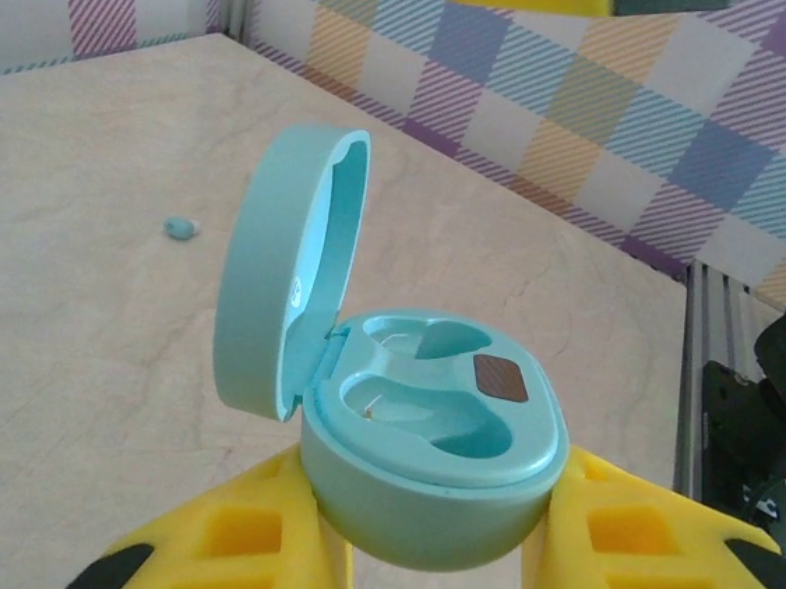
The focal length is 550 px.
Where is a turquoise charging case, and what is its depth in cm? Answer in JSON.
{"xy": [398, 451], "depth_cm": 6.6}
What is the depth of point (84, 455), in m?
0.295
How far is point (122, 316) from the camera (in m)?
0.369
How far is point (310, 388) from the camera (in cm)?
7.9
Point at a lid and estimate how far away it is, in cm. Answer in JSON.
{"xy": [292, 246], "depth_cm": 6.9}
